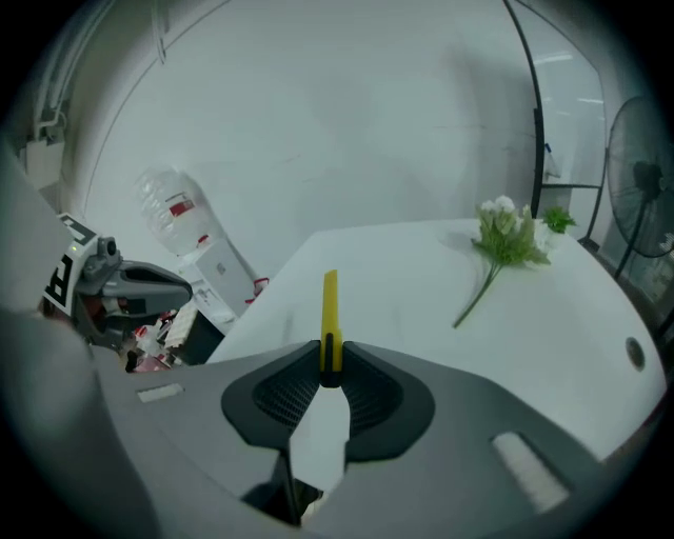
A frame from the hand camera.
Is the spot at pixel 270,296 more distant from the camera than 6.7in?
Yes.

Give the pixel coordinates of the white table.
421,315

